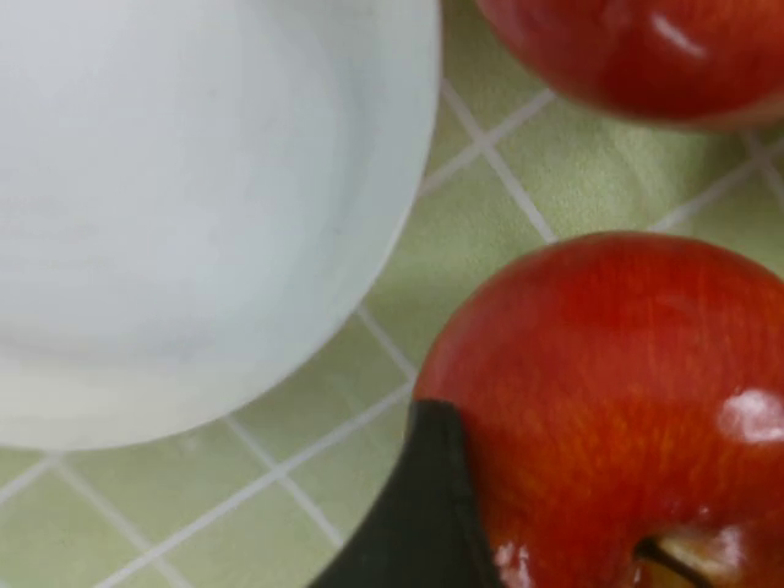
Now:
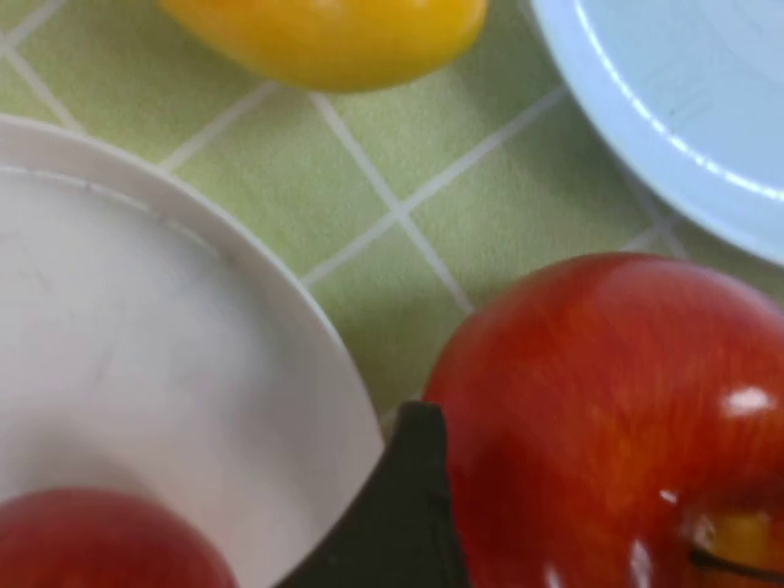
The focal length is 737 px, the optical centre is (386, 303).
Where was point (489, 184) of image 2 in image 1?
out of view
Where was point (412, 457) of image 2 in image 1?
on the gripper
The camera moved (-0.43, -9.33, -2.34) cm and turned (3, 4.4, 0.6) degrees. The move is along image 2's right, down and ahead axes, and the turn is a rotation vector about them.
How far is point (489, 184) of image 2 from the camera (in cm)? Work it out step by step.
Match in image 1: out of view, so can't triangulate
Estimated depth ≈ 18.3 cm
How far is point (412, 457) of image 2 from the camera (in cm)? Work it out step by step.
Match in image 1: it moves with the camera, so can't triangulate
Estimated depth ≈ 9.1 cm
